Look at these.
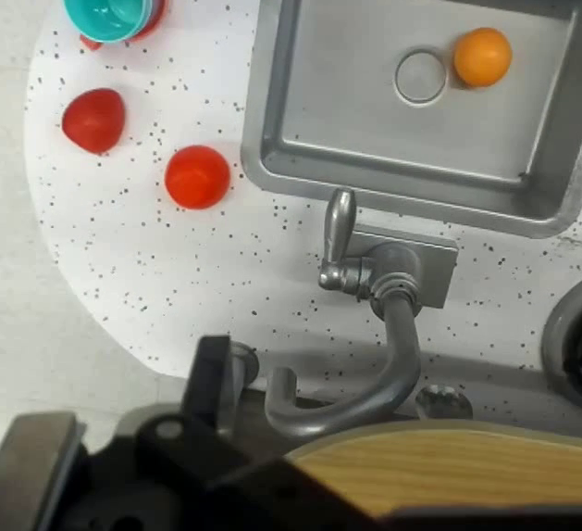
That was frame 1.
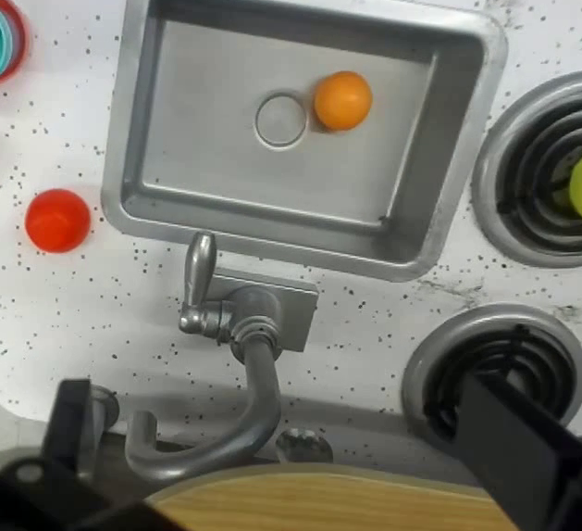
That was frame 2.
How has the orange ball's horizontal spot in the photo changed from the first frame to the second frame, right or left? Left.
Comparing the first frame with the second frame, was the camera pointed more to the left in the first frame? Yes.
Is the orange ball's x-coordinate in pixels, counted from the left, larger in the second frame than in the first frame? No.
